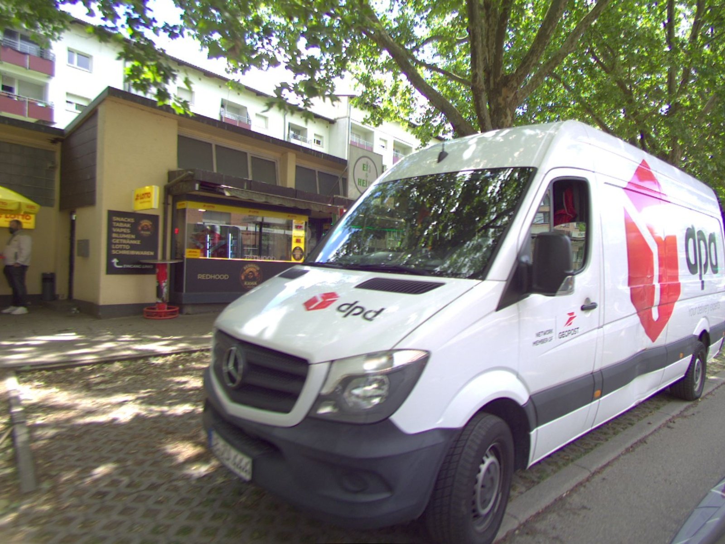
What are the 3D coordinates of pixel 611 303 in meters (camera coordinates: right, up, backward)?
(1.84, -0.22, -3.31)

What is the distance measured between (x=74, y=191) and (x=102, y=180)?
1.60 metres

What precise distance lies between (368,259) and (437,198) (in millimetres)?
1770

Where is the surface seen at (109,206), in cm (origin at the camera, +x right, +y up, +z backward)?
(-486, 120, -866)

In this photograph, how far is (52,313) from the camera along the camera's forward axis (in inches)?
356

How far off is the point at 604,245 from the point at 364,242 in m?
1.95

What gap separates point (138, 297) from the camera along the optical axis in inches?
360

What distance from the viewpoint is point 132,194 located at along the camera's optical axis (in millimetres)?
8971

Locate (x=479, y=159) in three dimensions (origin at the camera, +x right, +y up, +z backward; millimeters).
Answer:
(823, 758, -3146)

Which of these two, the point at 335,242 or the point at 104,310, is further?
the point at 104,310

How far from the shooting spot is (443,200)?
4.38 m

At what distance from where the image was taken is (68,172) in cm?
990

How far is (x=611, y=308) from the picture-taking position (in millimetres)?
3306

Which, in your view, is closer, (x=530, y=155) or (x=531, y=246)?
(x=531, y=246)

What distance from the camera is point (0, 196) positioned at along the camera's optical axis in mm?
8030

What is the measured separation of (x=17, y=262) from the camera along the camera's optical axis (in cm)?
884

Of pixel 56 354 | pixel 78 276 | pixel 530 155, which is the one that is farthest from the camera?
pixel 78 276

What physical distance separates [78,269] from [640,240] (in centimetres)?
1013

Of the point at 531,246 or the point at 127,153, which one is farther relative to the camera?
the point at 127,153

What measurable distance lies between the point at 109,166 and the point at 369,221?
6942mm

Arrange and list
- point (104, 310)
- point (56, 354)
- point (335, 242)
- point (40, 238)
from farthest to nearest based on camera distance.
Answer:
point (40, 238) > point (104, 310) > point (56, 354) > point (335, 242)

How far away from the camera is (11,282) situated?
29.6 feet

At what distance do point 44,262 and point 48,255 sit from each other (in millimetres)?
174
